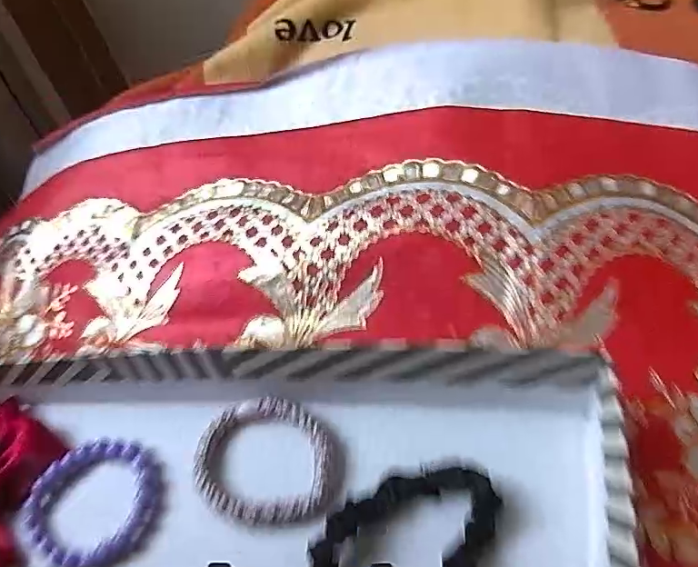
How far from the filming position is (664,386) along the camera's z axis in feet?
0.673

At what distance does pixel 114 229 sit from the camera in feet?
1.065

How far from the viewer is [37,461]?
0.729 feet

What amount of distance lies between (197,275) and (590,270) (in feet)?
0.626

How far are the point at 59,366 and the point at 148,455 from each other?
0.213 feet

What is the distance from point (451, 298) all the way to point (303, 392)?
0.257 ft

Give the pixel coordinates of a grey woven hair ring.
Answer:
(271,472)

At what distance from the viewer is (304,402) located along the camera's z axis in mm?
224

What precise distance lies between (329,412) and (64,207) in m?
0.251

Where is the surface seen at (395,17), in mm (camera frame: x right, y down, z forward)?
(33, -172, 329)

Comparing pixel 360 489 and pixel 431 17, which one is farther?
pixel 431 17

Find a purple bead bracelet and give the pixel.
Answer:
(95,506)

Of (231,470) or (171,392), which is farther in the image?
(171,392)

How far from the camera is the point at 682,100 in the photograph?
0.253 m

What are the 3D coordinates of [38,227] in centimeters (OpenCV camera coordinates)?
(-21.4, -5.1, 35.3)

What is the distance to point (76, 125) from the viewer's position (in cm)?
38.7

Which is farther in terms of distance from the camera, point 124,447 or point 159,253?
point 159,253

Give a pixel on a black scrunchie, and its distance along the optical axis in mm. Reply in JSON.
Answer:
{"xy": [408, 541], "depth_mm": 177}

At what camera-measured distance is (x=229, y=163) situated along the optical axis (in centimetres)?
32.0

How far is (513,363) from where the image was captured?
19.1cm
